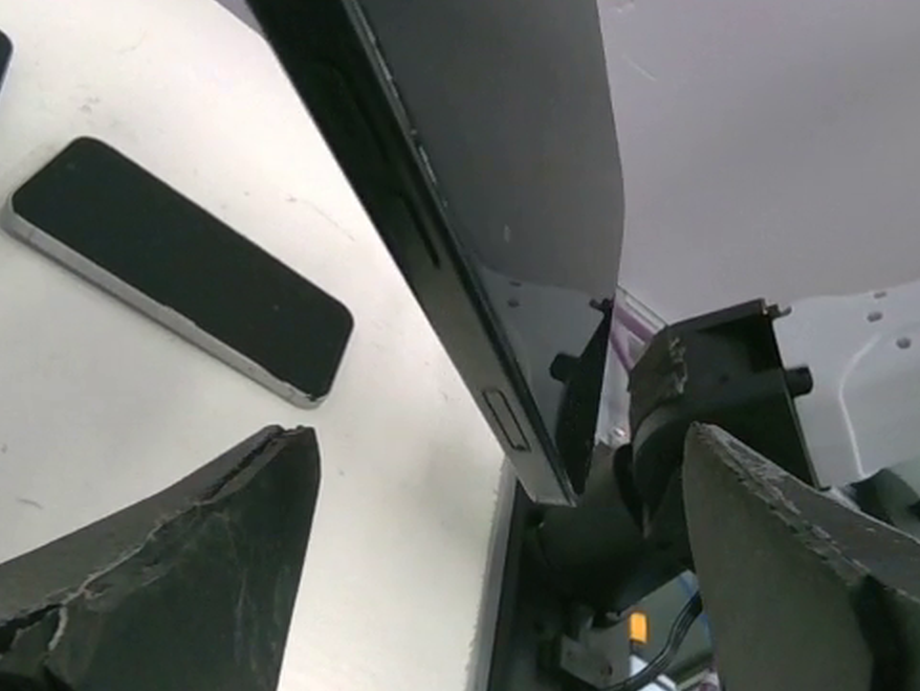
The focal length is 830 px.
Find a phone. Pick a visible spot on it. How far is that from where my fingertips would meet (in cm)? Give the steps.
Where the fingertips would meet: at (496, 450), depth ≈ 14.9 cm
Phone: at (96, 213), depth ≈ 33.9 cm
Ahead = object depth - fingertip depth = 33.9 - 14.9 = 19.0 cm
Right of the fingertips ≈ -16.6 cm
Down from the fingertips ≈ -7.3 cm
Total distance = √(ahead² + right² + down²) = √(19.0² + (-16.6)² + (-7.3)²) = 26.3 cm
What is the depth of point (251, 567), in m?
0.118
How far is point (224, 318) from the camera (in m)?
0.350
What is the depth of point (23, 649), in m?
0.064
